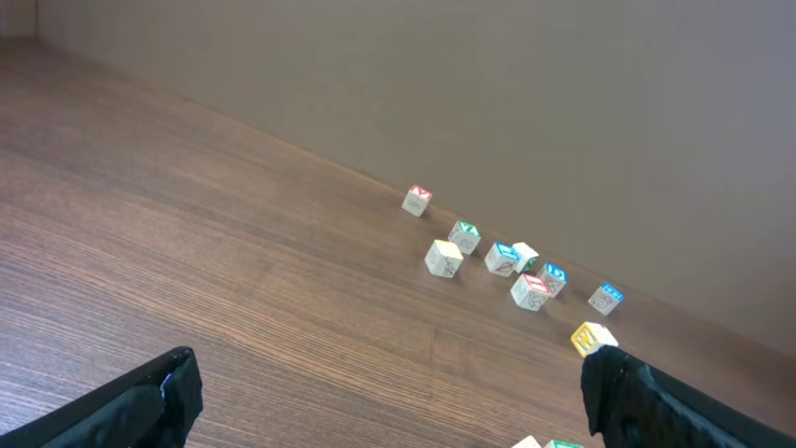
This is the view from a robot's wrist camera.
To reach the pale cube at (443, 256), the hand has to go right.
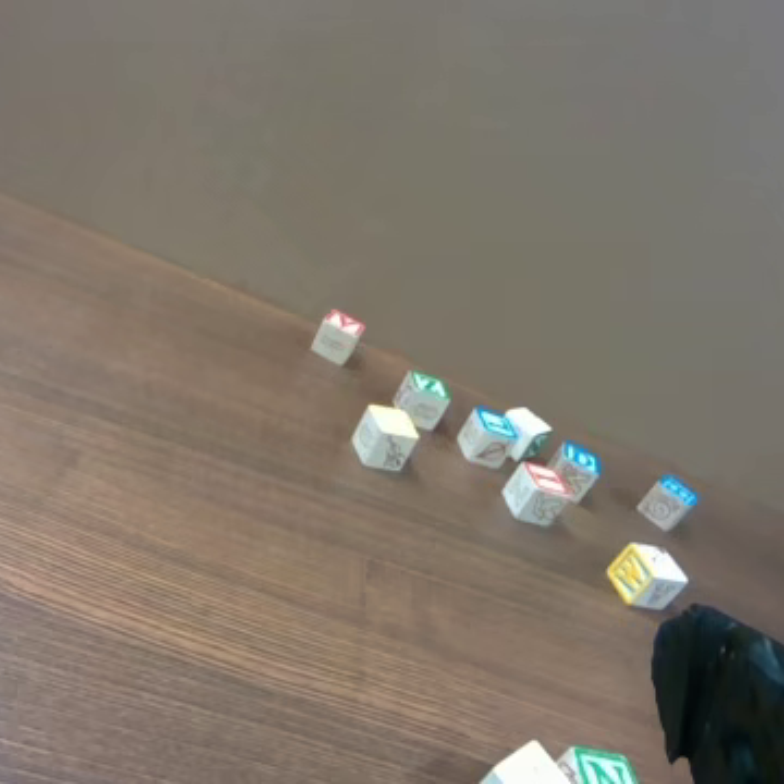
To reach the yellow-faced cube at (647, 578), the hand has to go right.
